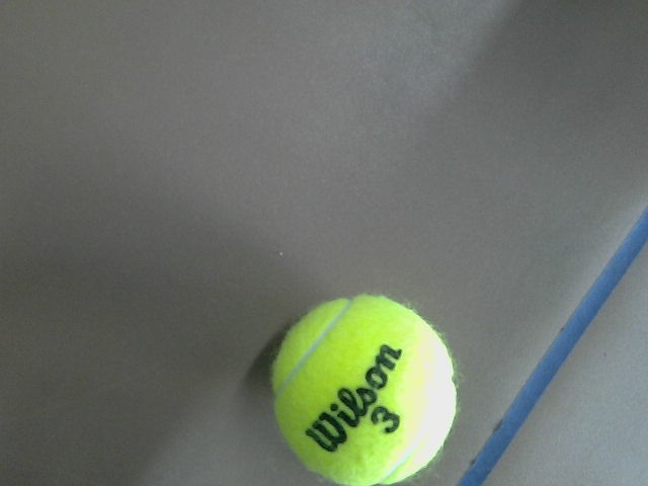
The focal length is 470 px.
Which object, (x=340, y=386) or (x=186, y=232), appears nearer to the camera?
(x=340, y=386)

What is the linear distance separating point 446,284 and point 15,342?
0.613 ft

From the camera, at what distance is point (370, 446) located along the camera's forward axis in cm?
14.8

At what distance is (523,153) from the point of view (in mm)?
221

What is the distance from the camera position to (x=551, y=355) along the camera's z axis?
22.3 cm

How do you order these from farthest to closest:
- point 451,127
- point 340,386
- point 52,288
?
point 451,127 → point 52,288 → point 340,386

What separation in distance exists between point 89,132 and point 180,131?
3.7cm

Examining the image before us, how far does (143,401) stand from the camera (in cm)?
20.0

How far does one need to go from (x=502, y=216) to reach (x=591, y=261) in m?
0.051

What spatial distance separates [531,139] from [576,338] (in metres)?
0.098

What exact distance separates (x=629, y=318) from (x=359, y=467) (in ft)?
0.533

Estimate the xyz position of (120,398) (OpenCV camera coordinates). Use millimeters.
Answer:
(-87, 67, 199)

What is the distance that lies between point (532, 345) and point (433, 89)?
129 millimetres

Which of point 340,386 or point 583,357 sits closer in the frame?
point 340,386

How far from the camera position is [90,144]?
19.7 centimetres

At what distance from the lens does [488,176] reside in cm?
21.9

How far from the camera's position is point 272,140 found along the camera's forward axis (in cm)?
20.7

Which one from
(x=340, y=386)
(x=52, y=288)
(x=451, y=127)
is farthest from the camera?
(x=451, y=127)

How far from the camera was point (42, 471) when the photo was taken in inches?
7.65

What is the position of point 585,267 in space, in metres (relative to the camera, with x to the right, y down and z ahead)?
(0.126, 0.013, 0.226)

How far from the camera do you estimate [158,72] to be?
200 mm

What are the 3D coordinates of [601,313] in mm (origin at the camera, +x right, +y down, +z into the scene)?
(134, 35, 226)

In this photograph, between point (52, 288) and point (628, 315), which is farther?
point (628, 315)
